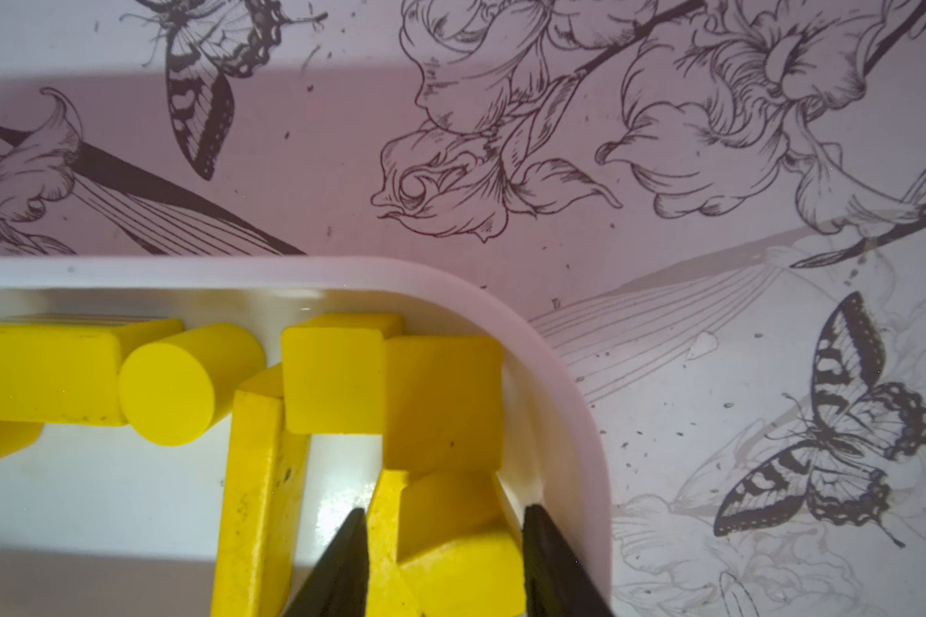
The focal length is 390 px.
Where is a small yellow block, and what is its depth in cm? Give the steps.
Location: (445, 432)
Endpoints: (387, 403), (502, 404)
Size in the image = √((502 - 387)² + (404 - 403)²) = 115 px
True size ≈ 2.8 cm
Depth = focal length × true size / size in the image = 390 × 2.8 / 115 = 9.5 cm
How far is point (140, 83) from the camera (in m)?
0.137
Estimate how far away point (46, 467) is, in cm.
15.6
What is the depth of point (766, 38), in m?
0.124
